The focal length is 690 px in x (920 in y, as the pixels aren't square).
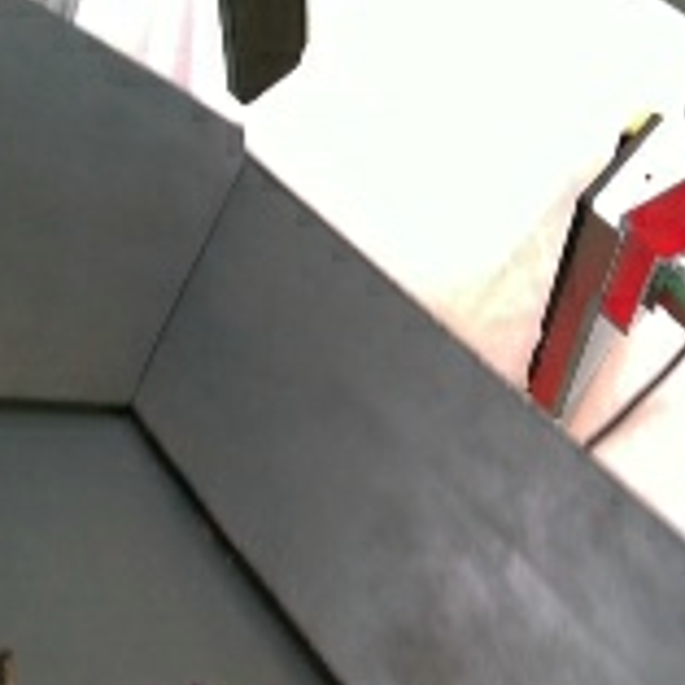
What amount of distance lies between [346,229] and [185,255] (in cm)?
18.6

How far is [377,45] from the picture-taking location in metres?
0.687

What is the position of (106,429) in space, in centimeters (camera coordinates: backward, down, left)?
(-46.2, 4.4, 15.8)

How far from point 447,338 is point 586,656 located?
0.194 m

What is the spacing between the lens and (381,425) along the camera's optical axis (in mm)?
469

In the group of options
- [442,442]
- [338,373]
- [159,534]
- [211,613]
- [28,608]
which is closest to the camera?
[28,608]

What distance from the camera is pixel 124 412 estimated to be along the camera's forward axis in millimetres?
493

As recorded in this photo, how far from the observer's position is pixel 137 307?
498 mm

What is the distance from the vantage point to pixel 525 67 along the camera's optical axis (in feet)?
1.984

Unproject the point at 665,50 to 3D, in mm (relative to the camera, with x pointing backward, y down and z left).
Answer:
(-544, -178, -261)

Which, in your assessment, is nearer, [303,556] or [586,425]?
[303,556]

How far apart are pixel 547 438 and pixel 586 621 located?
99 millimetres

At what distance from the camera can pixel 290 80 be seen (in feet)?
2.416

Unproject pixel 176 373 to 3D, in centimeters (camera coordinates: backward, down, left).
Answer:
(-49.8, 1.7, 12.0)

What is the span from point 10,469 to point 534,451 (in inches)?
12.64

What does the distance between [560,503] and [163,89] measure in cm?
38.2

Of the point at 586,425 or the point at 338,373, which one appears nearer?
the point at 338,373

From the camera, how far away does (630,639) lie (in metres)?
0.389

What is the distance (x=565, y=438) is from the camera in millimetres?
462

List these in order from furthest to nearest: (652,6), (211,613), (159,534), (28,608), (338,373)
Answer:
(652,6)
(338,373)
(159,534)
(211,613)
(28,608)

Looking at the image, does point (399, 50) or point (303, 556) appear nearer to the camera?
point (303, 556)

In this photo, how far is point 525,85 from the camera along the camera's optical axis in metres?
0.603

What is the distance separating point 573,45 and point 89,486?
0.470 metres
